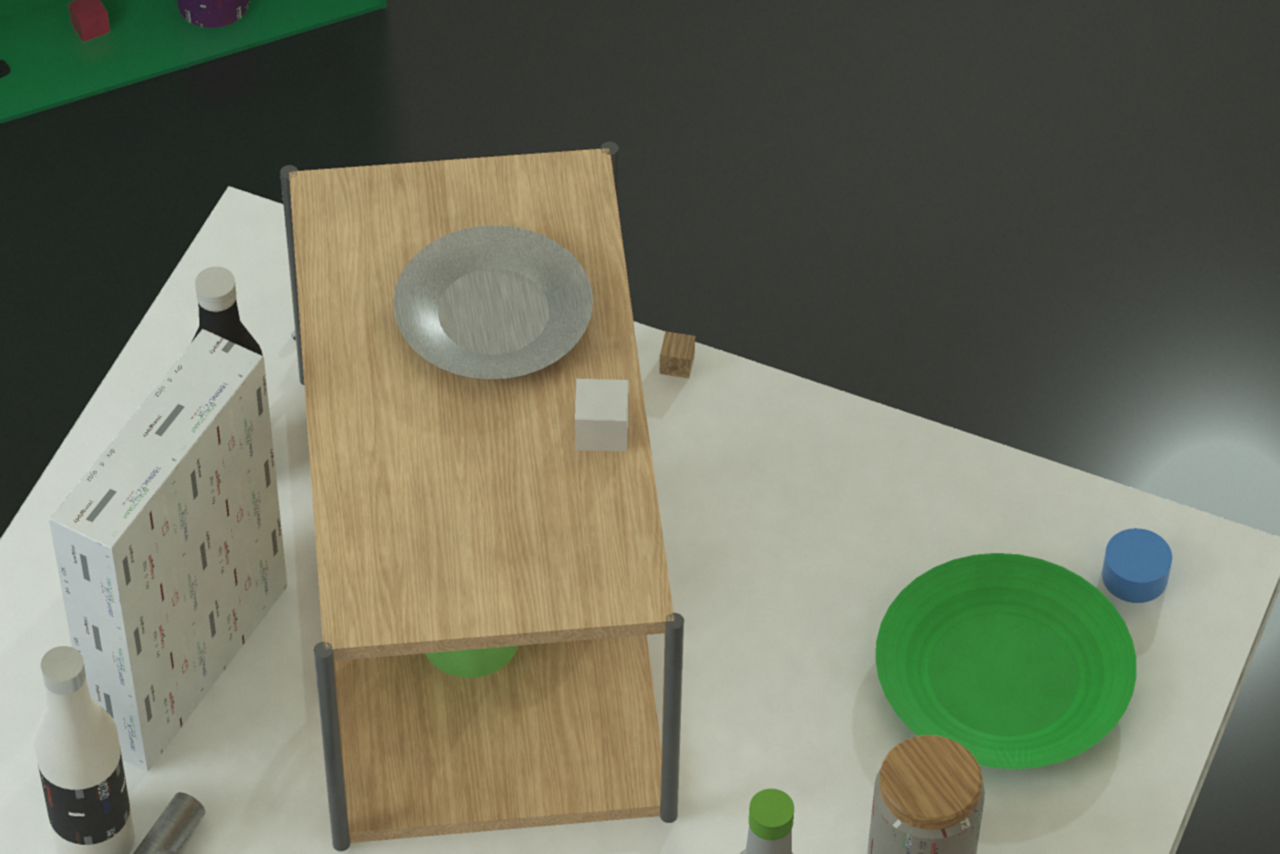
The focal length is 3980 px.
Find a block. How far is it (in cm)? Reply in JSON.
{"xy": [601, 415], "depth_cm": 284.1}
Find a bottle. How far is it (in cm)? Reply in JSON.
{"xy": [80, 763], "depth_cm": 283.1}
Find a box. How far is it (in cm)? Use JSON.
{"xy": [174, 544], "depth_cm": 286.8}
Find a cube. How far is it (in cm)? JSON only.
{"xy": [677, 355], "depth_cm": 321.8}
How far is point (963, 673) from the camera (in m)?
3.056
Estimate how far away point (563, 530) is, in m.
2.825
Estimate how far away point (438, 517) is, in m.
2.831
